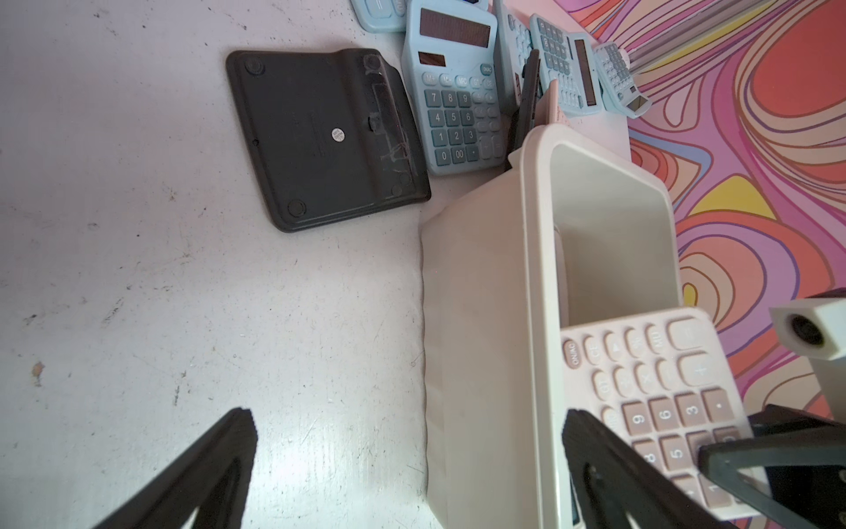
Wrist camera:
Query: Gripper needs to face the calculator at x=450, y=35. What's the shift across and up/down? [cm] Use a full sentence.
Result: Centering the claw on the calculator at x=450, y=35 means moving it 2.6 cm right and 14.1 cm up.
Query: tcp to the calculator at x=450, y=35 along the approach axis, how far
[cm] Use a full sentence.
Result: To be level with the calculator at x=450, y=35, the gripper must still advance 28.8 cm.
